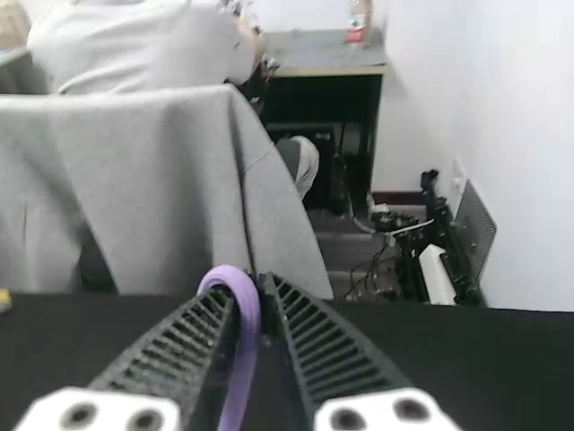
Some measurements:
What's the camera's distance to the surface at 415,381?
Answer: 17.3 inches
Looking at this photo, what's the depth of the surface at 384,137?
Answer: 67.7 inches
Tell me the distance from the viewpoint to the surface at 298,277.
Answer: 28.0 inches
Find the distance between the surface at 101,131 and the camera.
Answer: 22.6 inches
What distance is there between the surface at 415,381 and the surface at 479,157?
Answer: 41.8 inches
